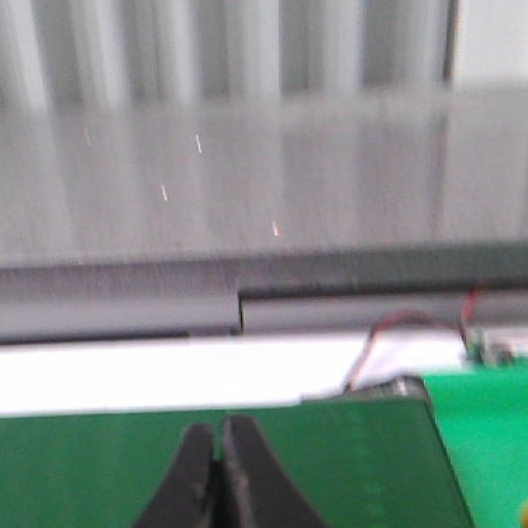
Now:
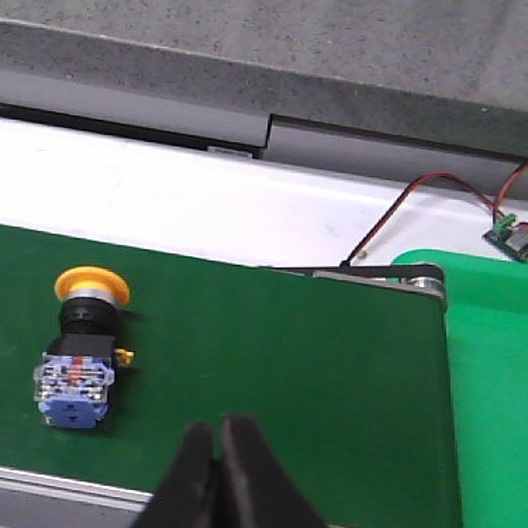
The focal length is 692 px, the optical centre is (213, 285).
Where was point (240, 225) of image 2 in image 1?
[231, 395]
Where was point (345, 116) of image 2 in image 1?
[303, 280]
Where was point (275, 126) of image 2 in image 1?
[245, 306]
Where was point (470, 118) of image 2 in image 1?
[411, 259]
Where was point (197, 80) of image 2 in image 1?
[167, 278]
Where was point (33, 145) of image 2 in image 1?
[29, 368]
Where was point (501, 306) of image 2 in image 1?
[494, 413]
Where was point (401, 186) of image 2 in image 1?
[373, 336]
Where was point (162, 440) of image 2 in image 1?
out of view
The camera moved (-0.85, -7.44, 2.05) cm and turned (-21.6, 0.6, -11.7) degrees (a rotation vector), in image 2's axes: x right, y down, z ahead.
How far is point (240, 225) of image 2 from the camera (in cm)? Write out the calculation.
Match in image 1: (231, 395)
Lens distortion: small
Without the rotation = (231, 395) rotated by (21.6, -0.6, 11.7) degrees = (228, 133)
Shift in y = 133 - 225 = -92 px
Pixels from centre = 133 - 285 = -152 px
Depth = (focal length * move down - pixels from centre * move ahead) / shift = (692 * (-7.44) - (-152) * 2.05) / (-92) = (-5148.48 - (-311.6)) / (-92) = -4836.88 / (-92) = 52.6 cm
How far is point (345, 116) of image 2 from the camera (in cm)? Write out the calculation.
Match in image 1: (303, 280)
Lens distortion: small
Without the rotation = (303, 280) rotated by (21.6, -0.6, 11.7) degrees = (329, 27)
Shift in y = 27 - 116 = -89 px
Pixels from centre = 27 - 285 = -258 px
Depth = (focal length * move down - pixels from centre * move ahead) / shift = (692 * (-7.44) - (-258) * 2.05) / (-89) = (-5148.48 - (-528.9)) / (-89) = -4619.58 / (-89) = 51.9 cm
